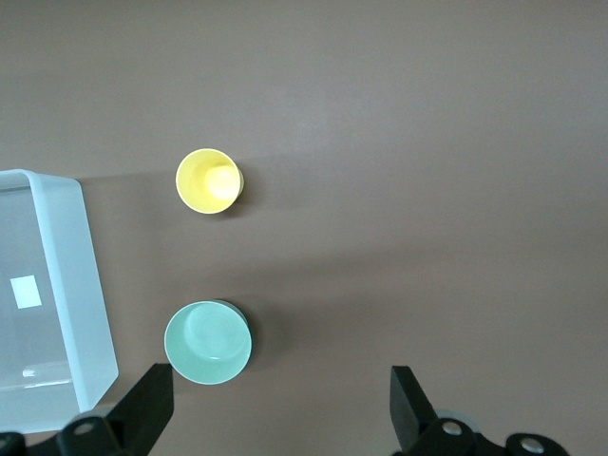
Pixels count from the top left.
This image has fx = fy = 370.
- Tell me the coordinates of the cup in the camera's frame of reference, where the axes are x right, y down, z forward, in cm.
= (-13.4, -6.9, 50.9)
